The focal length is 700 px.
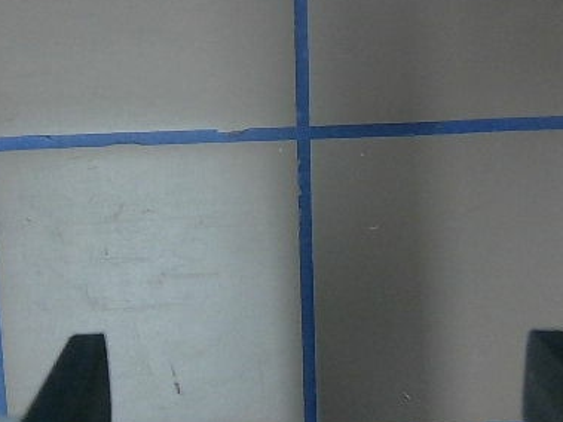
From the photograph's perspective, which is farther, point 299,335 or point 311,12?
point 299,335

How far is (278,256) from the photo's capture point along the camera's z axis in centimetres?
52.4

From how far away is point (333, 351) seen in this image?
1.766ft

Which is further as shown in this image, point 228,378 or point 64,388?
point 228,378

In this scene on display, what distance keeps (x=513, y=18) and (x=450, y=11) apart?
0.151 ft

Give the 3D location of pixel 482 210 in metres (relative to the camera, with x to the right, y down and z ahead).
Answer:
(0.150, -0.001, 0.524)

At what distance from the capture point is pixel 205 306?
52.9 centimetres

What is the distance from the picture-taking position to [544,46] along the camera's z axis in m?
0.505

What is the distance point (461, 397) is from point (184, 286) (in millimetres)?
230

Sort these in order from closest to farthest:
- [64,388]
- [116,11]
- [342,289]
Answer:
[64,388]
[116,11]
[342,289]

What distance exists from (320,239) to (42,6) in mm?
264

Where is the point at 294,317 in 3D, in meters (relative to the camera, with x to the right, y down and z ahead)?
(0.010, 0.080, 0.533)

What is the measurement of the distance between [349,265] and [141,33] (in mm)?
230

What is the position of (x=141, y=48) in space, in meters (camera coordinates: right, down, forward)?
(-0.101, -0.118, 0.496)

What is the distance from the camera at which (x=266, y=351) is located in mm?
536

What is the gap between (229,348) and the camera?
535mm

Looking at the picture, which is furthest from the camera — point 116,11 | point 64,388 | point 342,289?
point 342,289

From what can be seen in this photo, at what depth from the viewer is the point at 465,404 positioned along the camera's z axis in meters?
0.549

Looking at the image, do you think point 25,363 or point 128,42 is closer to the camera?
point 128,42

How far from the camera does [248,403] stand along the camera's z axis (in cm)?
54.3

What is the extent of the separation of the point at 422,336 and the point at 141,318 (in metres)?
0.214

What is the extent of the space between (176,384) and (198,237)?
117 mm

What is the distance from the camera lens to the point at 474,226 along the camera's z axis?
0.526 m
